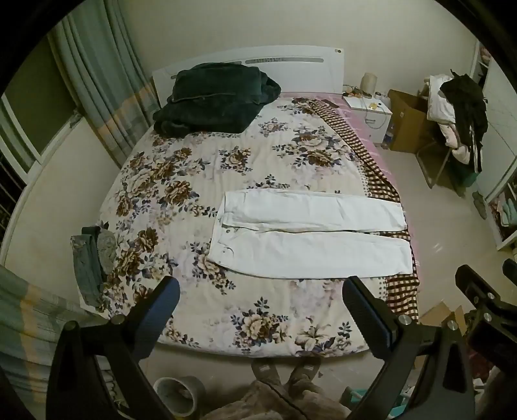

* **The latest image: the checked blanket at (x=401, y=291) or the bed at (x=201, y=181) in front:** the checked blanket
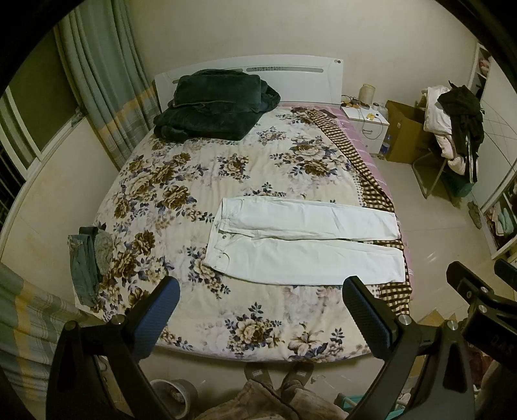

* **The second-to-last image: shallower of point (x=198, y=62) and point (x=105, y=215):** point (x=105, y=215)
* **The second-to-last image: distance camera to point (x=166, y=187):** 958 mm
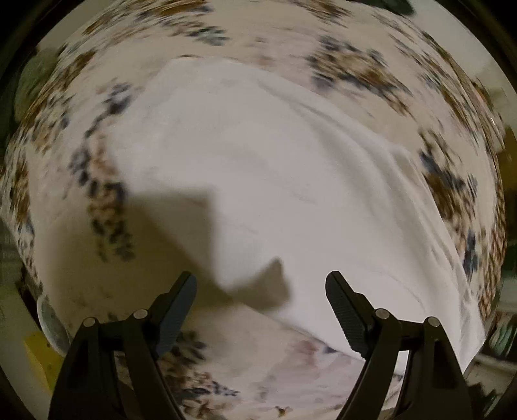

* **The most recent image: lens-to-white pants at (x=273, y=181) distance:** 186 mm
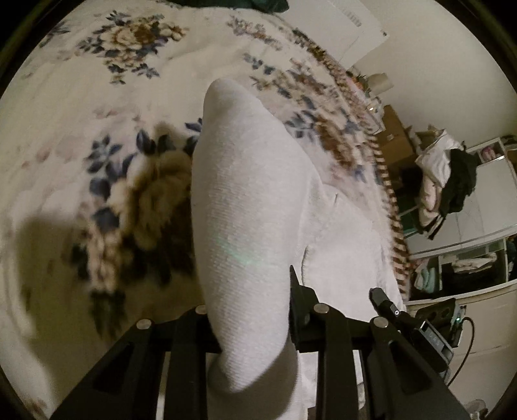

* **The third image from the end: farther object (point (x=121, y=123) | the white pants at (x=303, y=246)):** point (x=121, y=123)
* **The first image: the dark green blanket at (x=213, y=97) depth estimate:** 1137 mm
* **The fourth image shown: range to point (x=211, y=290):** 75 mm
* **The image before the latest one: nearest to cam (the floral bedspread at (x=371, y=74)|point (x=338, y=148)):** point (x=338, y=148)
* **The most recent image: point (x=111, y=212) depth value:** 127 mm
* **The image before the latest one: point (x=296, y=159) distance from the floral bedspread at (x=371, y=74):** 237 mm
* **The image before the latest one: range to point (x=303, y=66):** 213 mm
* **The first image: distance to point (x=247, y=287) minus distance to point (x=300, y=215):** -116 mm
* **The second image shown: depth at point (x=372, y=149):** 1650 mm
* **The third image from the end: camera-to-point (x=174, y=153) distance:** 1152 mm
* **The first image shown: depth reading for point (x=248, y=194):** 882 mm
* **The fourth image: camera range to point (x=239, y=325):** 67 mm
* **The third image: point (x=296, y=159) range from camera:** 191 mm
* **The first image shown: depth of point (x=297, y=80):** 1402 mm
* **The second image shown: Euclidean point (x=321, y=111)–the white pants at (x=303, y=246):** 1214 mm
